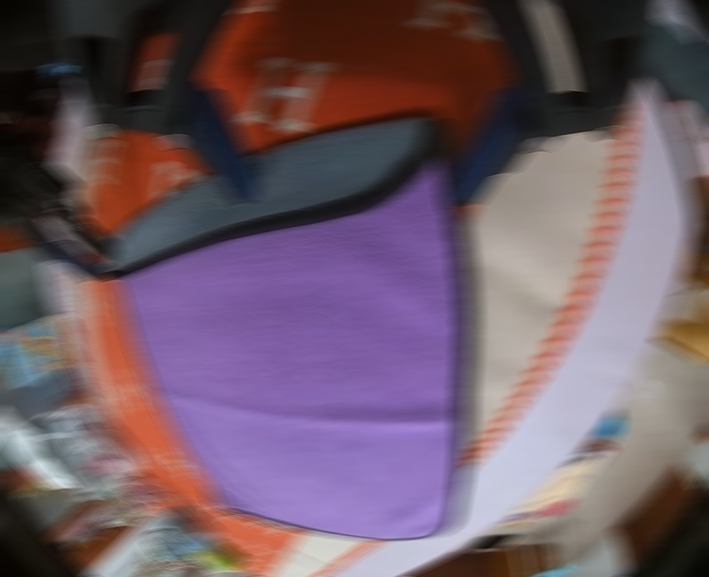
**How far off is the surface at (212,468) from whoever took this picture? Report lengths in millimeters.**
232 millimetres

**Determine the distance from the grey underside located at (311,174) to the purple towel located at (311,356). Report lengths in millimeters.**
98 millimetres

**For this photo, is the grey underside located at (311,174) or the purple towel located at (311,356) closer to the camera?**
The grey underside

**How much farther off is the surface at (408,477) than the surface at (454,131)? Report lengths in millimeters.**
51 millimetres

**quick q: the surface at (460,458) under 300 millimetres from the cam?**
Yes

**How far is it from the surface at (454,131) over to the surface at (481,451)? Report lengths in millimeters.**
192 millimetres

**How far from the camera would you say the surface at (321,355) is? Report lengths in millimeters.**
154 millimetres

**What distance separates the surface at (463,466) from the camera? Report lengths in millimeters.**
151 millimetres

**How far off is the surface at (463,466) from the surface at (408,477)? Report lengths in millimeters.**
40 millimetres

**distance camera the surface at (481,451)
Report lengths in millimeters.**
150 millimetres

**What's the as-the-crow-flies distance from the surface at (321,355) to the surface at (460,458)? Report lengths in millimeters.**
116 millimetres

